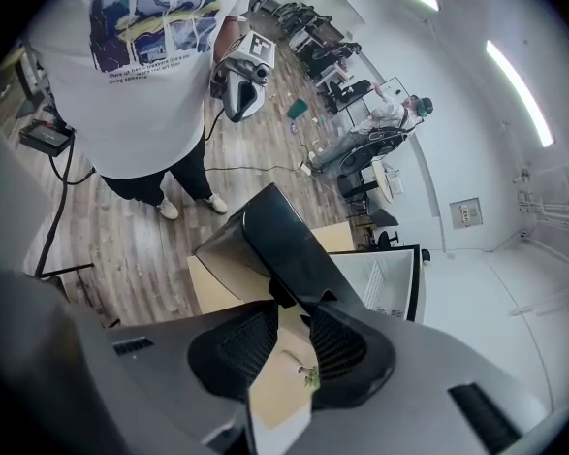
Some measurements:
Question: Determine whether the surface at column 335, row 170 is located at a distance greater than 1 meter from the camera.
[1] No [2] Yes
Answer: [2] Yes

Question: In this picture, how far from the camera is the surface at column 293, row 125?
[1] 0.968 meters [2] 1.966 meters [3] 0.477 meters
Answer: [2] 1.966 meters

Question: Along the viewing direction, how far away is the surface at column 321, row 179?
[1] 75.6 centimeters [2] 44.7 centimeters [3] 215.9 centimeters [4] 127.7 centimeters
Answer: [3] 215.9 centimeters

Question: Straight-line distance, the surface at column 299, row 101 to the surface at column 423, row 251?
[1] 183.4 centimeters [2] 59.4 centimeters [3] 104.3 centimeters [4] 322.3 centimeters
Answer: [4] 322.3 centimeters

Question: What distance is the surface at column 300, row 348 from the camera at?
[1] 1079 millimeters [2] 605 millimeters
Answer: [2] 605 millimeters

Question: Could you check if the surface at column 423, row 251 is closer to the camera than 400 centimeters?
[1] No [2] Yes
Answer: [2] Yes

